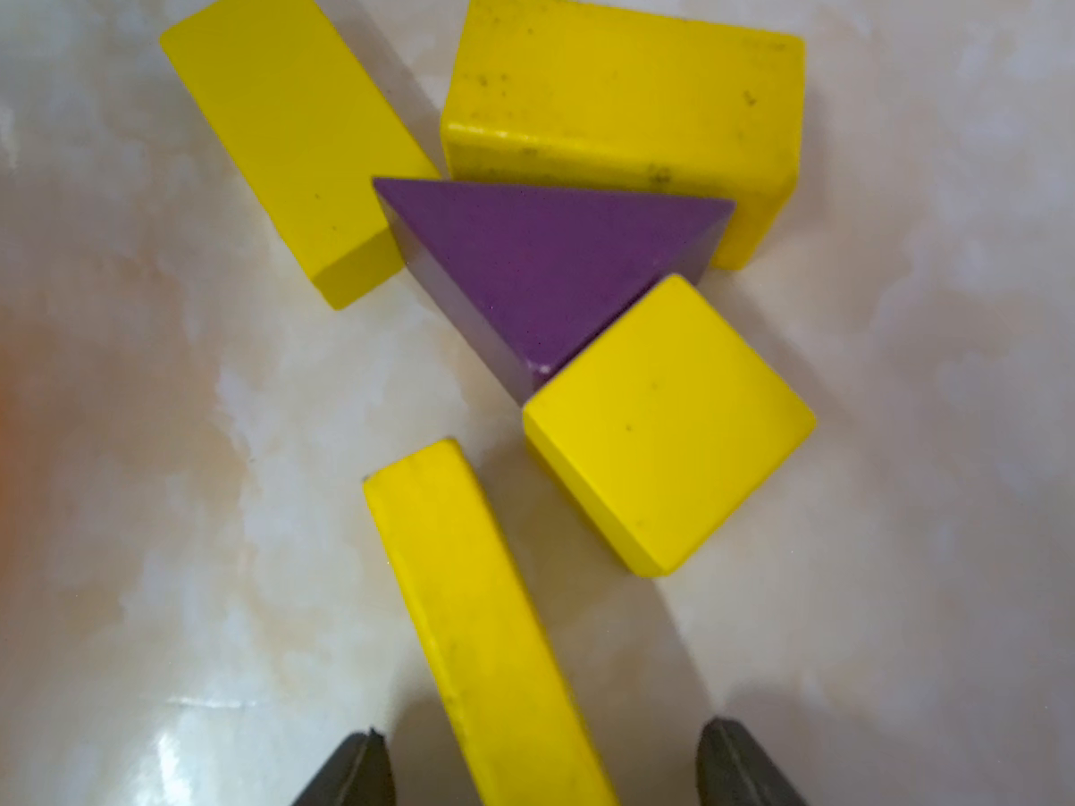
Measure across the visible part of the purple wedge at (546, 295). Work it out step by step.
Physical span: about 3.0 cm
Edge pixels: (541, 386), (554, 187)
Apparent span = sqrt((554 - 541)^2 + (386 - 187)^2) = 199 px
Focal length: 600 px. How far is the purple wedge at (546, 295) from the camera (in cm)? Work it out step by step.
Distance = focal length * physical span / apparent span = 600 * 3.0 / 199 = 9.0 cm
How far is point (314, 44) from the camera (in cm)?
11.5
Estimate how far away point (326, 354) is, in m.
0.12
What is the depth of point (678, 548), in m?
0.08
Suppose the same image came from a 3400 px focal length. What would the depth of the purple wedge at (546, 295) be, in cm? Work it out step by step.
Distance = focal length * physical span / apparent span = 3400 * 3.0 / 199 = 51.3 cm
